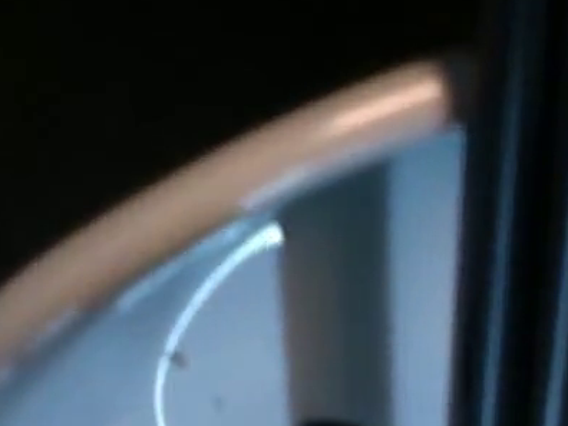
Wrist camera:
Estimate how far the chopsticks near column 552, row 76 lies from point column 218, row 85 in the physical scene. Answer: 1.5 inches
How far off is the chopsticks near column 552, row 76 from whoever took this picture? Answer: 4.0 inches
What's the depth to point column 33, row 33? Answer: 4.6 inches
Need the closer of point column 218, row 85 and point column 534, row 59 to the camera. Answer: point column 534, row 59
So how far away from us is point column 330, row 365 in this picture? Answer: 6.0 inches
